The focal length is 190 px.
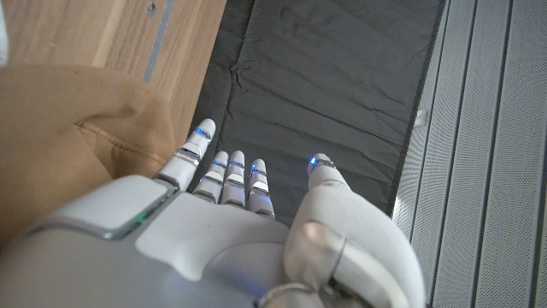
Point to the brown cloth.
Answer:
(69, 128)

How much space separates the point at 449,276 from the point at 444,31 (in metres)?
1.726

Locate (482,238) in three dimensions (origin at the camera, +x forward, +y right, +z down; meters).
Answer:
(1.054, 1.182, 0.409)

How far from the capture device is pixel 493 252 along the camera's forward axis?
100.0 centimetres

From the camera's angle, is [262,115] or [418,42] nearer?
[262,115]

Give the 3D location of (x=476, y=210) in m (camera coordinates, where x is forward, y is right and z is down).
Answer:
(1.105, 1.205, 0.277)

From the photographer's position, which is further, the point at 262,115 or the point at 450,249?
the point at 450,249

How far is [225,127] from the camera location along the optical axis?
61.8cm

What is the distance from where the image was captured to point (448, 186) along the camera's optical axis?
4.177ft

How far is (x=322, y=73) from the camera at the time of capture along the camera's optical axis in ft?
2.465

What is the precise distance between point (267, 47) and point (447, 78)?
62.67 inches

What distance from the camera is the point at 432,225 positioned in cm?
130.5

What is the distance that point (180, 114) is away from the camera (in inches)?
16.91

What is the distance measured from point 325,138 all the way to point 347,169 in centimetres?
15.9

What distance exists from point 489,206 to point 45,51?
1.693 metres

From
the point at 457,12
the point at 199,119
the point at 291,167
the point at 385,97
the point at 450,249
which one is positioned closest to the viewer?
the point at 199,119

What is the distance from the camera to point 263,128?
66.6 cm

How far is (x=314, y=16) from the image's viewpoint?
0.753m
